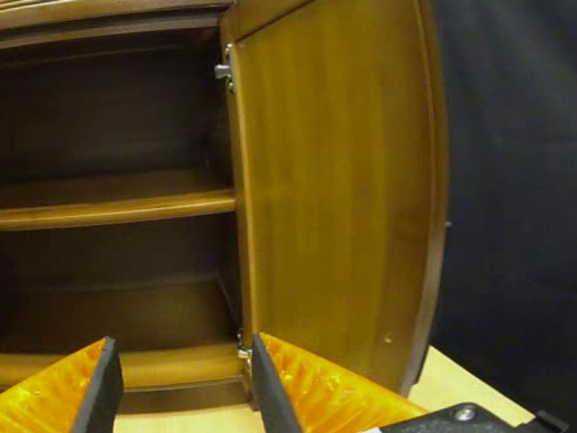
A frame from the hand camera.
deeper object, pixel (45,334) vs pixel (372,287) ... Pixel (45,334)
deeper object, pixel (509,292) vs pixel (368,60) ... Pixel (509,292)
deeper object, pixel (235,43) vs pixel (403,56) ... Pixel (235,43)
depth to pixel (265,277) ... 47 centimetres
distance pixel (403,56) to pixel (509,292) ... 114 centimetres
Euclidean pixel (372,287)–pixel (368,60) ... 15 centimetres
